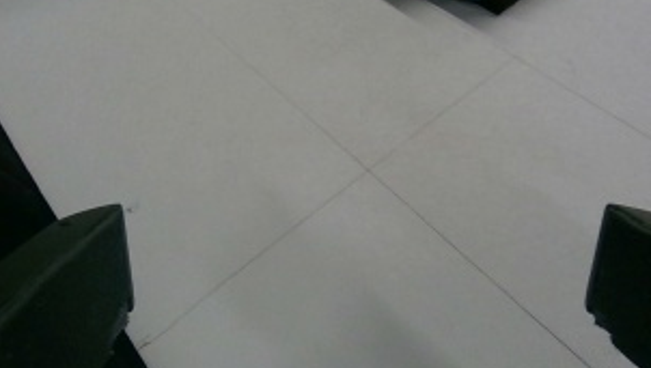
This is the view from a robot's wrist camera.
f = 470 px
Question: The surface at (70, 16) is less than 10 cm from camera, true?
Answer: No.

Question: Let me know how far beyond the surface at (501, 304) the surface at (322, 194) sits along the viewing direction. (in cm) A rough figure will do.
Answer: The surface at (322, 194) is 3 cm farther back.

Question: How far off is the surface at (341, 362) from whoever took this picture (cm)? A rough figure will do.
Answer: Somewhere near 15 cm.

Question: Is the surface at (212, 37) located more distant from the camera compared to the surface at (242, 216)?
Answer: Yes.

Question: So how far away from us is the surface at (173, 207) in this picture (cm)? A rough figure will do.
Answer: Around 19 cm.

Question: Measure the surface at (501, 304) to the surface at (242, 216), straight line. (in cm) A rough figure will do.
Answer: My estimate is 10 cm.

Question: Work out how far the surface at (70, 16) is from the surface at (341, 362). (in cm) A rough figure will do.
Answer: My estimate is 24 cm.

